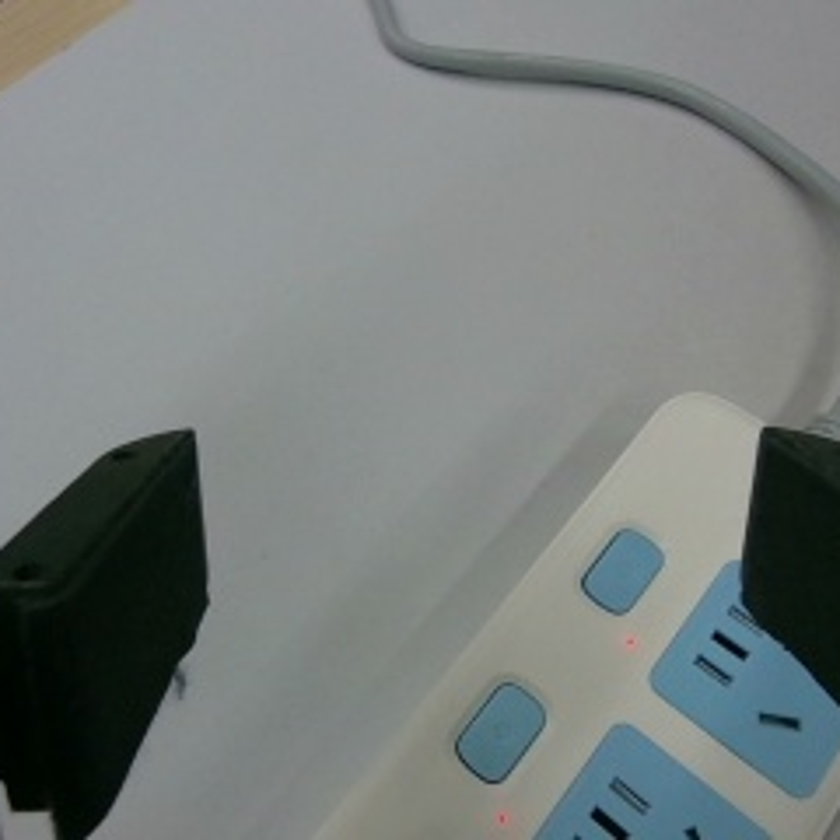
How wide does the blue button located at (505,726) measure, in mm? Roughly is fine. 11 millimetres.
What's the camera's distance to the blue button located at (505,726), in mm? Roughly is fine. 150 millimetres.
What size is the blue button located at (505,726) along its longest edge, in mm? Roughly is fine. 18 millimetres.
